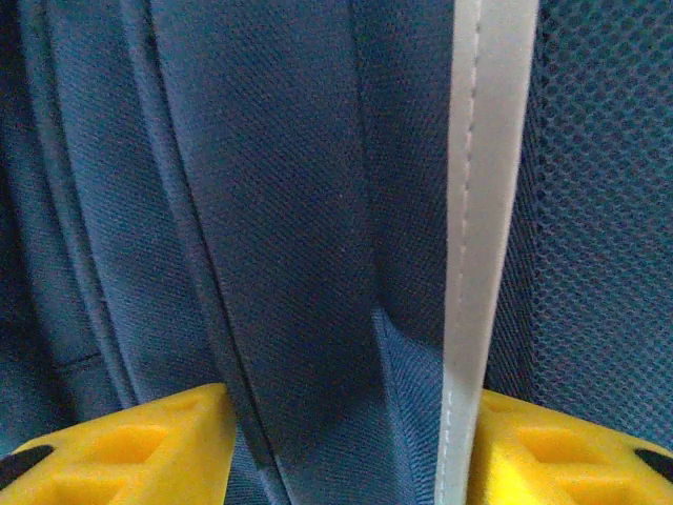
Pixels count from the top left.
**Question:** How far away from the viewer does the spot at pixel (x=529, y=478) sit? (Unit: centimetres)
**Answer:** 5.7cm or so.

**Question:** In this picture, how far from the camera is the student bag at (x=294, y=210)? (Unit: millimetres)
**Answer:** Roughly 77mm.

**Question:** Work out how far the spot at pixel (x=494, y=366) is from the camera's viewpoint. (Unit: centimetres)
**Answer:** Around 7.9cm.

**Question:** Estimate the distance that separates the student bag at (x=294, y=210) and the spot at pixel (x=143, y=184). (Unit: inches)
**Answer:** I get 1.2in.

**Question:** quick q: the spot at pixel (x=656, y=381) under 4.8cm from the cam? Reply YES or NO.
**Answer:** NO

